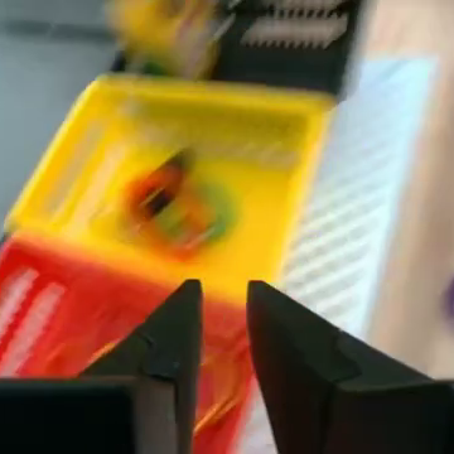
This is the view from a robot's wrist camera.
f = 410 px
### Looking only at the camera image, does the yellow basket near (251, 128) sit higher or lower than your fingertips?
Higher.

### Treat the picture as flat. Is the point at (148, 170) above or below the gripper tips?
Above.

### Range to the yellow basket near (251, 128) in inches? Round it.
Approximately 9 inches.

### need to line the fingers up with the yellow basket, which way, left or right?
Right.

